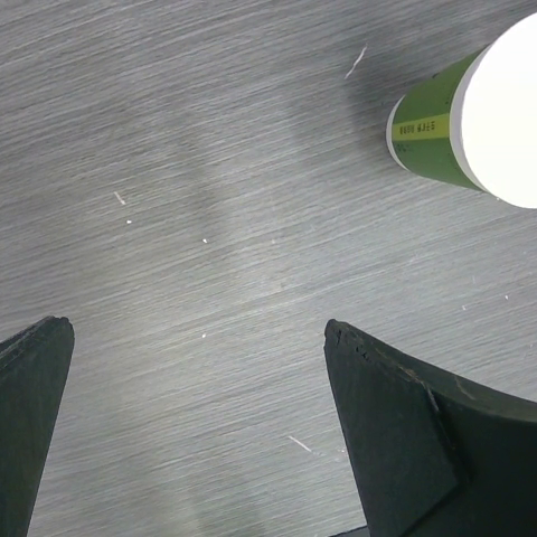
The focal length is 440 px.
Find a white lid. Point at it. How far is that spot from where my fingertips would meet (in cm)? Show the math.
Where the fingertips would meet: pixel (197, 324), depth ≈ 14.9 cm
White lid: pixel (512, 109), depth ≈ 19.9 cm
Ahead = object depth - fingertip depth = 19.9 - 14.9 = 5.0 cm
Right of the fingertips ≈ 14.4 cm
Down from the fingertips ≈ -9.2 cm
Straight-line distance = √(ahead² + right² + down²) = √(5.0² + 14.4² + (-9.2)²) = 17.8 cm
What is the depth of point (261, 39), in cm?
28.8
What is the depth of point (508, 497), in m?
0.062
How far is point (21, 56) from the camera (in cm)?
28.3
